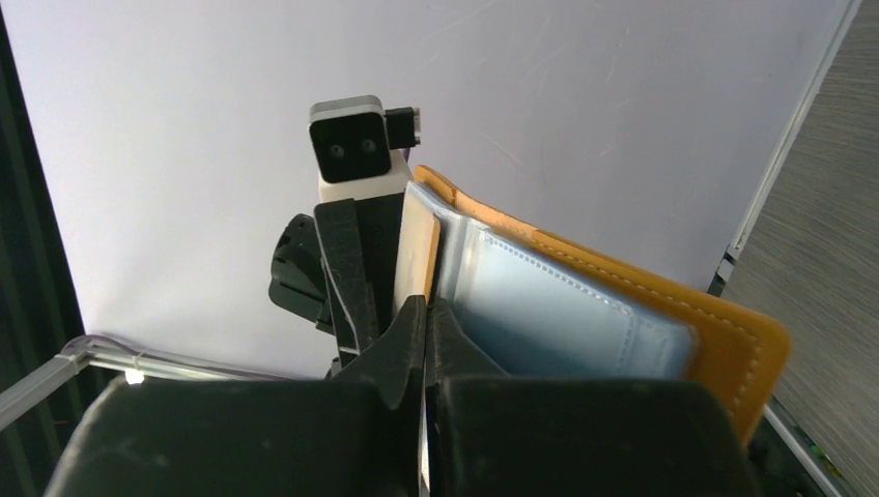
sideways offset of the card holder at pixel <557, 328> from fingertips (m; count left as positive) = -0.032
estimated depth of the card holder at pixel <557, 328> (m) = 0.107
